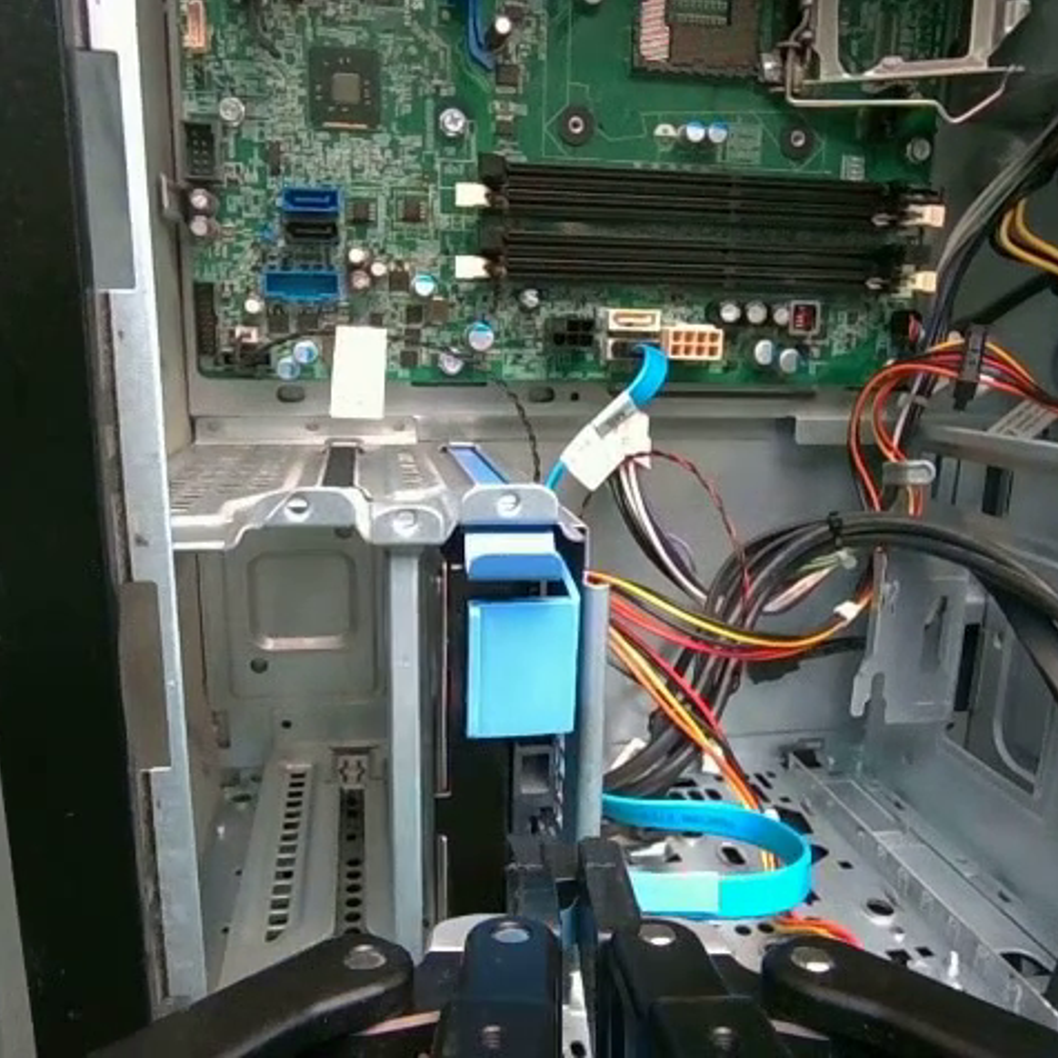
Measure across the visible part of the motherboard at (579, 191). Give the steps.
Real span ≈ 23.7 cm
Edges: (181, 191), (927, 191)
Span in the image = 927 − 181 = 746 px
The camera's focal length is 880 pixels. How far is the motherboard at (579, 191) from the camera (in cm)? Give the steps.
Distance = focal length × real span ÷ span in the image = 880 × 23.7 ÷ 746 = 28.0 cm
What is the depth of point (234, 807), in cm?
28.7
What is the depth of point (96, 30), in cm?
12.0
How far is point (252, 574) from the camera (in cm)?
30.6
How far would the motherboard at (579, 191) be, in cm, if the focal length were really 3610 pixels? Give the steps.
Distance = focal length × real span ÷ span in the image = 3610 × 23.7 ÷ 746 = 114.7 cm
